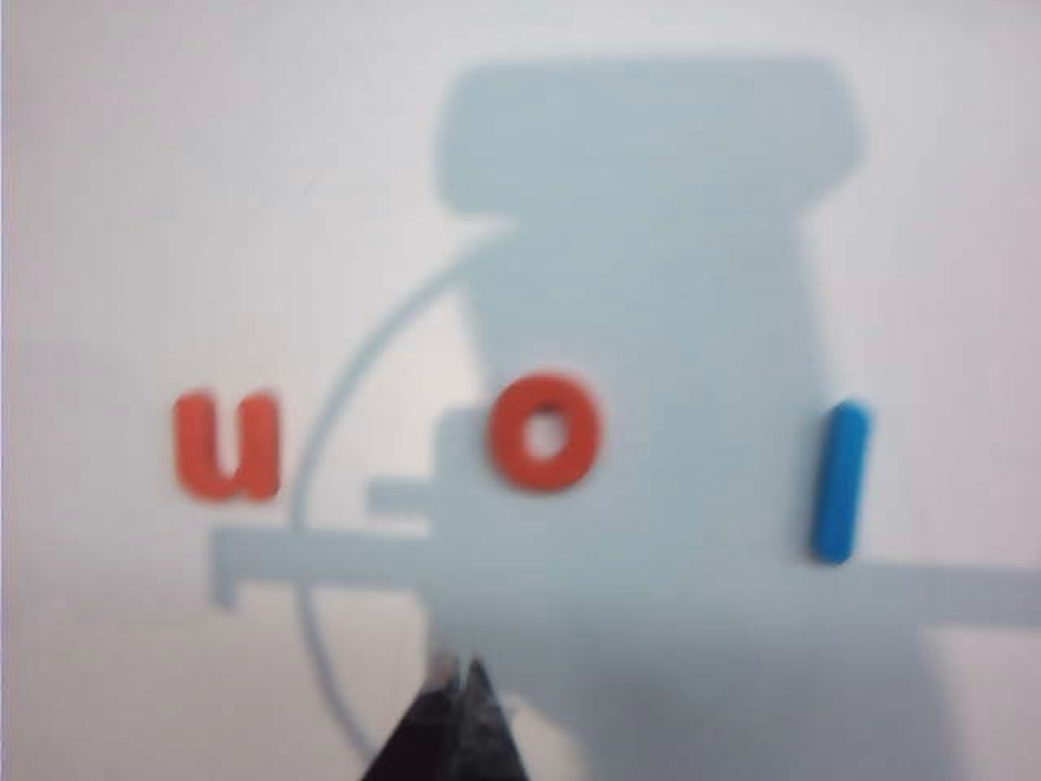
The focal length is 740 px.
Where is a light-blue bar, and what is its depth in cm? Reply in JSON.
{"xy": [840, 482], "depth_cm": 15.2}
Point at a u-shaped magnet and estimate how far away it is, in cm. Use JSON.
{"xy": [196, 449], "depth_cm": 16.6}
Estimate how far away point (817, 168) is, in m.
0.15
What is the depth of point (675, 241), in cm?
15.5
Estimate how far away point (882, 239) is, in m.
0.15
